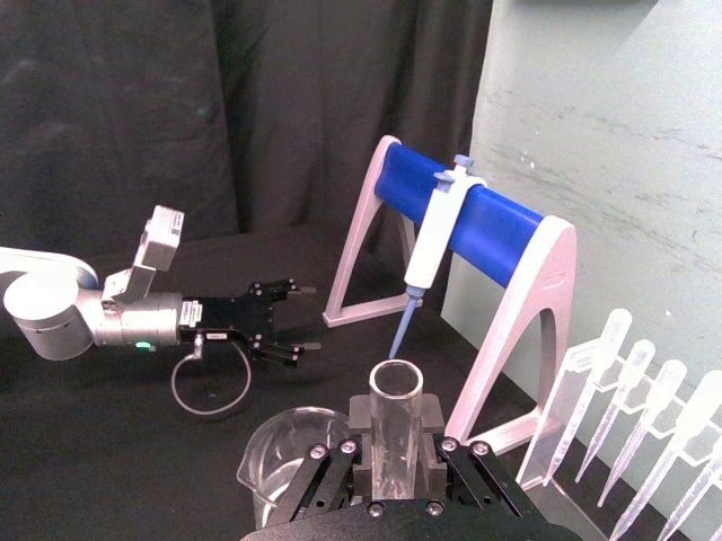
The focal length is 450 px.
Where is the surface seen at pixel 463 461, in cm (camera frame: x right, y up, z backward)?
(3.1, -5.7, -13.3)

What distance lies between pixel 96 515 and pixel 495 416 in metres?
0.428

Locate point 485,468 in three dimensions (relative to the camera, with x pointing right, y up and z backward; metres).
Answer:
(0.037, -0.059, -0.132)

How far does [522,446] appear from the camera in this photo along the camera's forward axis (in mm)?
495

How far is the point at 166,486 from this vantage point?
0.428 meters

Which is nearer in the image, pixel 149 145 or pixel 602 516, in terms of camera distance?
pixel 602 516

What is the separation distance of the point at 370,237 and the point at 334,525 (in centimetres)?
92.0

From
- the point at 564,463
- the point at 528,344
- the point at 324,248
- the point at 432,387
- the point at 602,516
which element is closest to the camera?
the point at 602,516

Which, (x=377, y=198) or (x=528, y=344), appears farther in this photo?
(x=528, y=344)

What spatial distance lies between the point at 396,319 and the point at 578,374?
357 mm

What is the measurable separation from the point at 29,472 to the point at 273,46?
0.693 metres

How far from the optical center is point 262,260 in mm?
823

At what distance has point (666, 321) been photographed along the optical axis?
676mm

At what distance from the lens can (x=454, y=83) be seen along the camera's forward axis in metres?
0.846

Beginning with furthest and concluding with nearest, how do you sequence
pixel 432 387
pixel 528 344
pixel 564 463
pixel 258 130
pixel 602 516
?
pixel 528 344 > pixel 258 130 > pixel 432 387 > pixel 564 463 > pixel 602 516

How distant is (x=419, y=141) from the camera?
89.8 cm

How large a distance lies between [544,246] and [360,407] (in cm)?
25.7

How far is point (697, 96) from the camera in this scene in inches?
23.13

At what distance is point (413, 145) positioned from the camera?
2.961 feet

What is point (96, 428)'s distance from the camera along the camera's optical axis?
0.479m

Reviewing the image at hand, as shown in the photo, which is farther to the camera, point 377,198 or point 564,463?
point 377,198

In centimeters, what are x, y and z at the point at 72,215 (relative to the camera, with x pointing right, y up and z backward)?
(-49.7, 9.6, -76.2)

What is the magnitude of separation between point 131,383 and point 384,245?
632 millimetres
